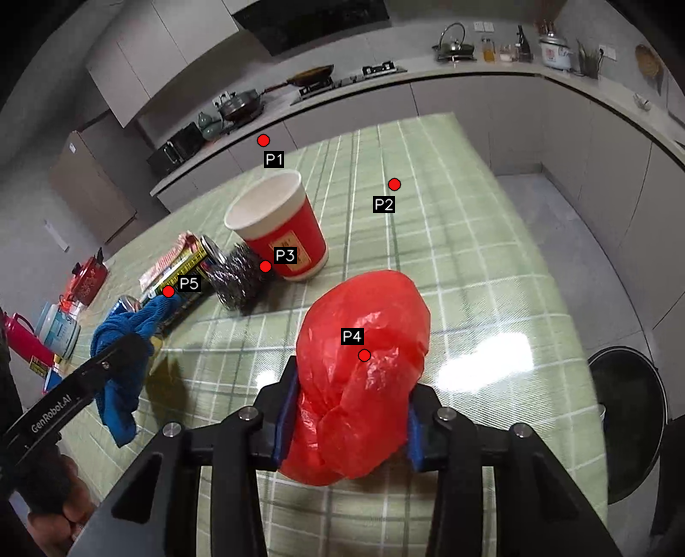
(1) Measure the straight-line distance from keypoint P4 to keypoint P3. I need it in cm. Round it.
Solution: About 18 cm.
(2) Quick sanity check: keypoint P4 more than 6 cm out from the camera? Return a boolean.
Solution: True
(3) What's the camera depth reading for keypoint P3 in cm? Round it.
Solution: About 24 cm.
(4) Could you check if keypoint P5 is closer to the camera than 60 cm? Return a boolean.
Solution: True
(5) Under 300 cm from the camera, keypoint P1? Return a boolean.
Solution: True
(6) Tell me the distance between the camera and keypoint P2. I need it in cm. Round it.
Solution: About 28 cm.
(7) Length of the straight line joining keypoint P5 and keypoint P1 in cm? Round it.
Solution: About 159 cm.
